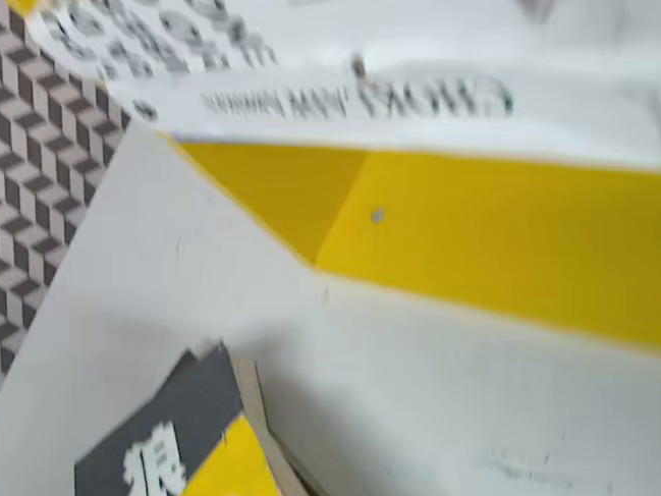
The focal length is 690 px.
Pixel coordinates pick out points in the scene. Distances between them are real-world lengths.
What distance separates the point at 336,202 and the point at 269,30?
0.231 meters

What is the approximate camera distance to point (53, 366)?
0.516 m

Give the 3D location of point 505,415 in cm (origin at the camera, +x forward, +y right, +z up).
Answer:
(31.6, 6.8, -6.6)

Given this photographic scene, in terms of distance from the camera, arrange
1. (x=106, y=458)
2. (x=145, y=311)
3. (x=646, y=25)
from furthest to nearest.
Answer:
(x=145, y=311), (x=106, y=458), (x=646, y=25)

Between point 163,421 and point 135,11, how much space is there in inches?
9.12

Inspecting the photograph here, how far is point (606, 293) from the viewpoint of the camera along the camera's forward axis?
1.015ft

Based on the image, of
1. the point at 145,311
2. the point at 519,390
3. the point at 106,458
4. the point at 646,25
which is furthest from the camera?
the point at 145,311

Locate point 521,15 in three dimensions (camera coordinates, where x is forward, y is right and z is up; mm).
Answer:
(146, 34, 42)

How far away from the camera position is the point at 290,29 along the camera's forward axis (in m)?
0.176

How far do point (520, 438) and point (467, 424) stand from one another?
0.022 meters

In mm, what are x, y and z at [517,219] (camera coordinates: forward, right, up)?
(347, 80, 12)

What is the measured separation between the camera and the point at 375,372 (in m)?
0.358

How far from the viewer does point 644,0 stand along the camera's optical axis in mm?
144

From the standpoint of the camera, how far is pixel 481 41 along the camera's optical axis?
0.155 m

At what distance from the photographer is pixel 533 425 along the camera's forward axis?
0.308 meters

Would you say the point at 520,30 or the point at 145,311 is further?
the point at 145,311

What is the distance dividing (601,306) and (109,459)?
25.7cm

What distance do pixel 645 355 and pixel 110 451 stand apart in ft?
0.870

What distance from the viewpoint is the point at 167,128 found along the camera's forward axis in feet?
0.875

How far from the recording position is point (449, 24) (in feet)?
0.506

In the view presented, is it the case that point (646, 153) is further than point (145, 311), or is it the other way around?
point (145, 311)

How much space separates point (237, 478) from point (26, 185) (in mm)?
489
